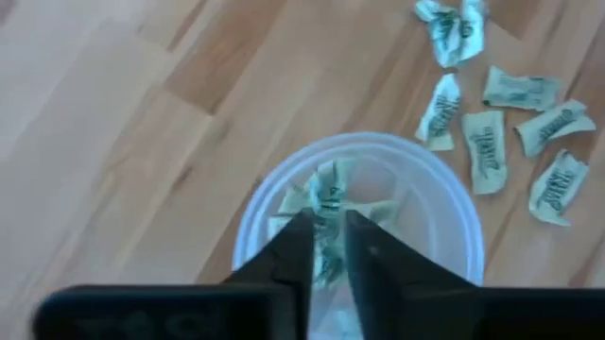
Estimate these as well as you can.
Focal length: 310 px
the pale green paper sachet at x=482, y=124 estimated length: 6.0 cm
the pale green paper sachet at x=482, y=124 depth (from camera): 22.6 cm
